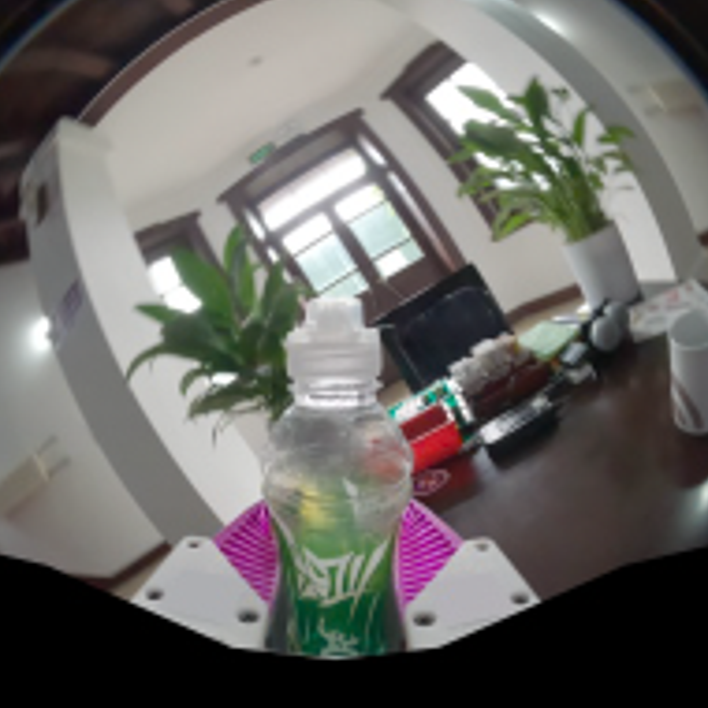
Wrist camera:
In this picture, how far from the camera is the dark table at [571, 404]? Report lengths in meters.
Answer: It's roughly 0.368 m from the lens.
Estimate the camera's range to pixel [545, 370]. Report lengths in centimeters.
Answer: Roughly 45.1 cm.
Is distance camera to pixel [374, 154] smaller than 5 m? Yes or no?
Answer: Yes.
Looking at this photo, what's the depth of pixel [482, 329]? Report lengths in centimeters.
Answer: Depth: 95.3 cm.
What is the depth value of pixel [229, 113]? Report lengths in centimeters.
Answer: Pixel [229, 113] sits about 236.5 cm away.
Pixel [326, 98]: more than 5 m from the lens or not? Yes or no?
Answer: No.
